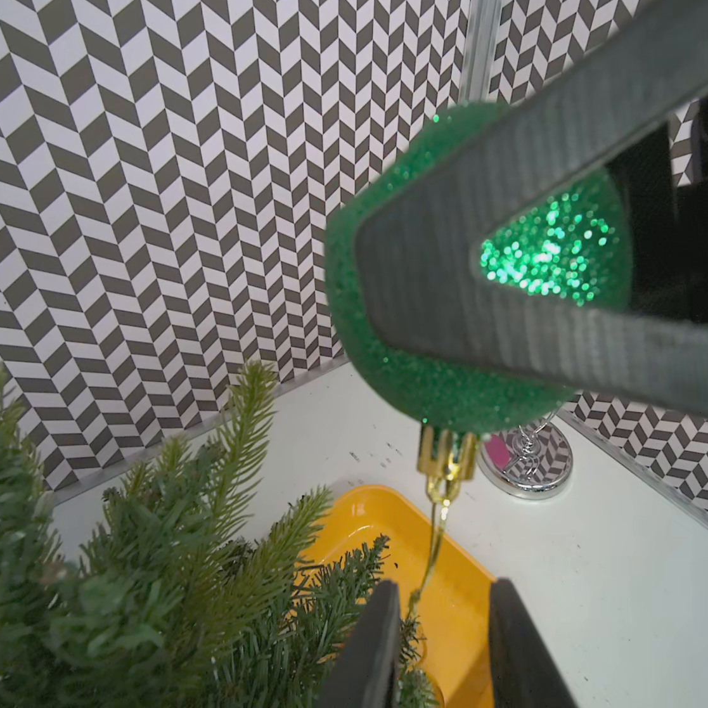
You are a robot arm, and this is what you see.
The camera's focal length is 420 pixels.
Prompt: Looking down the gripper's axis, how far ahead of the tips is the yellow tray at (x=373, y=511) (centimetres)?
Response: 31.2 centimetres

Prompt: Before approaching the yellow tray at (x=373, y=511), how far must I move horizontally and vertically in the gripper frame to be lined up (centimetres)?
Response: 4.8 centimetres left / 31.0 centimetres down

